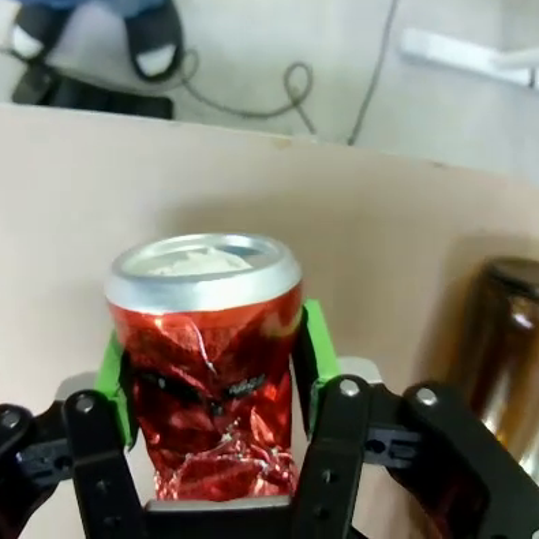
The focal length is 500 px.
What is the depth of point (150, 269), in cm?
13.1
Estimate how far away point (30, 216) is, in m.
0.173
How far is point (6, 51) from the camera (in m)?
0.983
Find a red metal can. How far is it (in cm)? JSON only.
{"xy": [206, 306], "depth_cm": 11.4}
